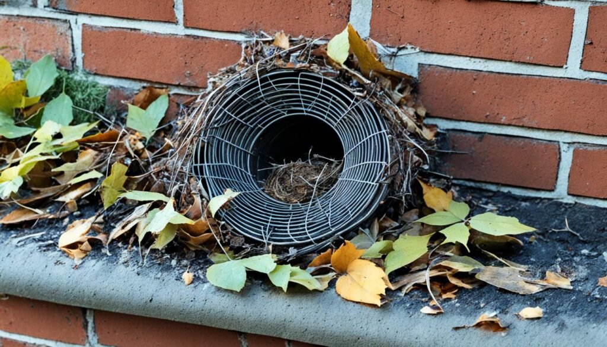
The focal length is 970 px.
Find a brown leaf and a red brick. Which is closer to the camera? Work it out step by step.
Brown leaf: at (508, 280), depth ≈ 104.6 cm
Red brick: at (155, 56), depth ≈ 128.7 cm
Depths: 104.6 < 128.7
Closer to the camera: brown leaf
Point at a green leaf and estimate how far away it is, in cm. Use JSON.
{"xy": [498, 225], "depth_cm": 107.9}
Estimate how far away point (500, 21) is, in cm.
117.3
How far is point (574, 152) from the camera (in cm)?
119.5
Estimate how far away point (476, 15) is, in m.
1.177
